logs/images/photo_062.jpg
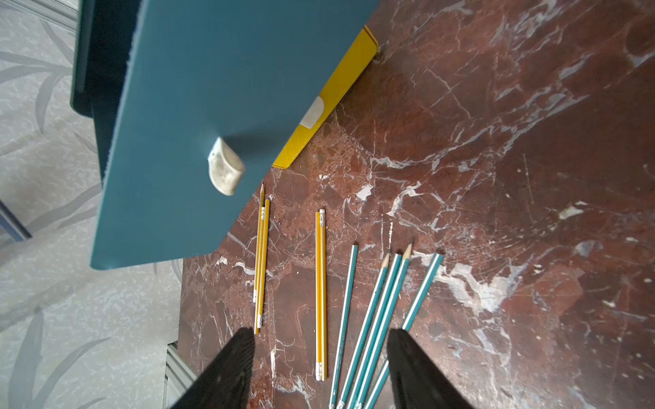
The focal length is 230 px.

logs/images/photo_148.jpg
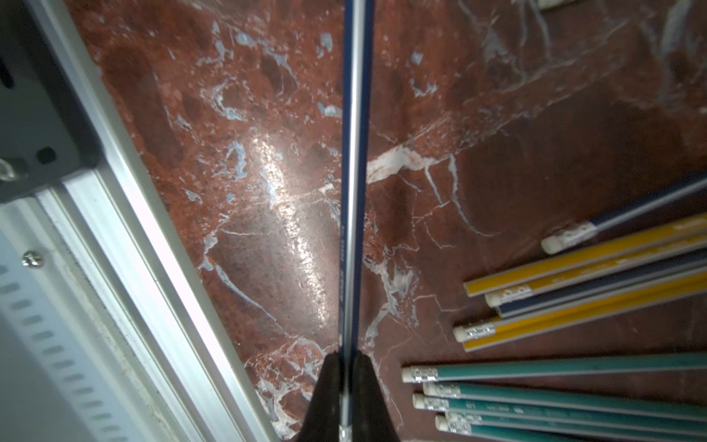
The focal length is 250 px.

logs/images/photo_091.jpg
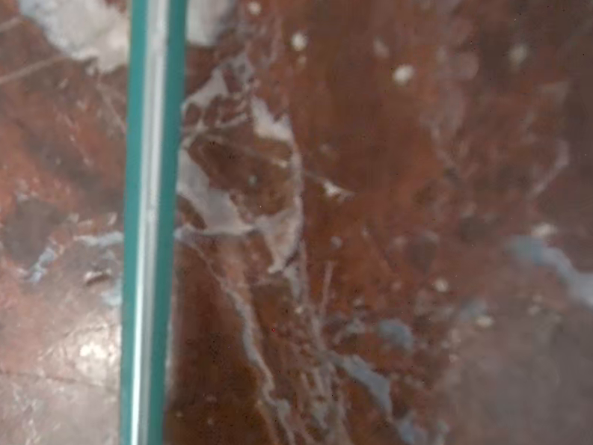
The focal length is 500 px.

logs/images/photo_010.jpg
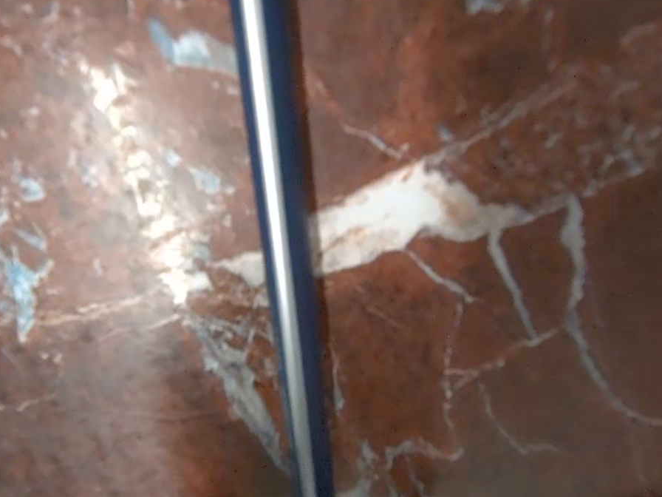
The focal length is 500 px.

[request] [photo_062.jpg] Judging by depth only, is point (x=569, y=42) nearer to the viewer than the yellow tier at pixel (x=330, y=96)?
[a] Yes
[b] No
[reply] a
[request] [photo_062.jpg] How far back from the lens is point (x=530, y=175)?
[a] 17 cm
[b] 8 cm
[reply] a
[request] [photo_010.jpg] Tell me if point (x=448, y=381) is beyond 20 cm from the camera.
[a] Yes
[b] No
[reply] b
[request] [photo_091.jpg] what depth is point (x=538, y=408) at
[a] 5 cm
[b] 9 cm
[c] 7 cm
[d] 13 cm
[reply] b
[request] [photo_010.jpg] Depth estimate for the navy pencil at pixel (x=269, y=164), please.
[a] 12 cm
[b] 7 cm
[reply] b
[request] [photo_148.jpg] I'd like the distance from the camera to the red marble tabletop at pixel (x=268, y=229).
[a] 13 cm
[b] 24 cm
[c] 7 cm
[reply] a
